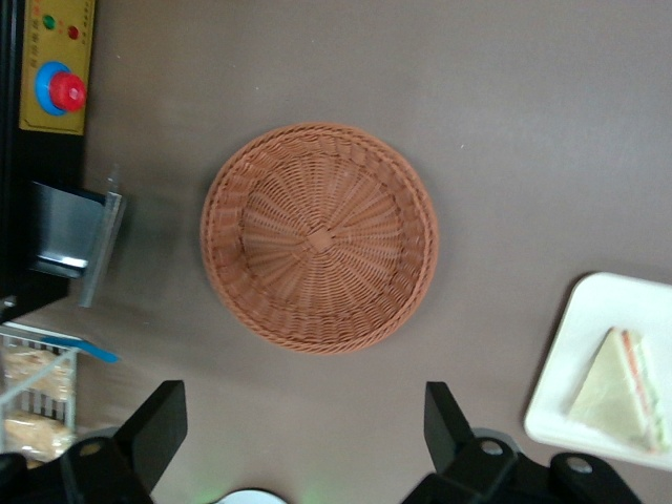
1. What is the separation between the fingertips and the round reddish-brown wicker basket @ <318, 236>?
383mm
